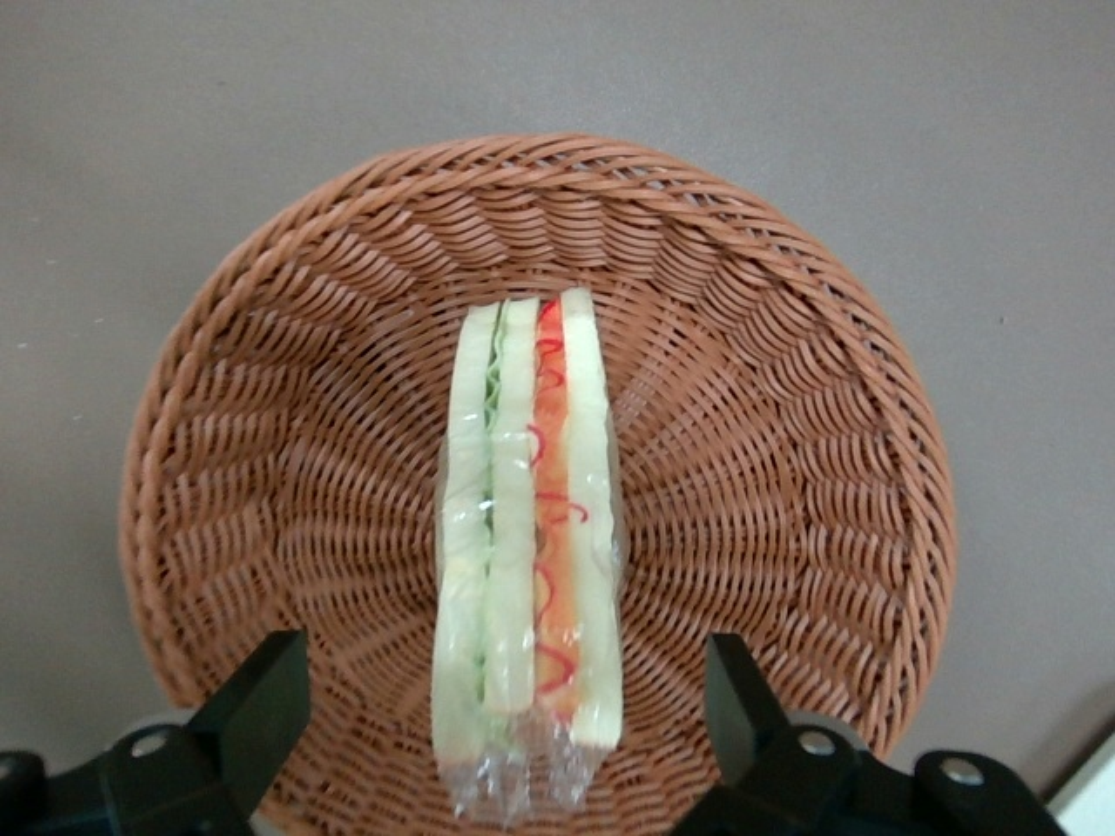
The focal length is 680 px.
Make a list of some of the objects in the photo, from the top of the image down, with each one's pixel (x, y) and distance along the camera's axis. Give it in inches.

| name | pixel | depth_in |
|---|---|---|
| brown wicker basket | [786, 485] | 10.6 |
| wrapped sandwich | [527, 673] | 6.5 |

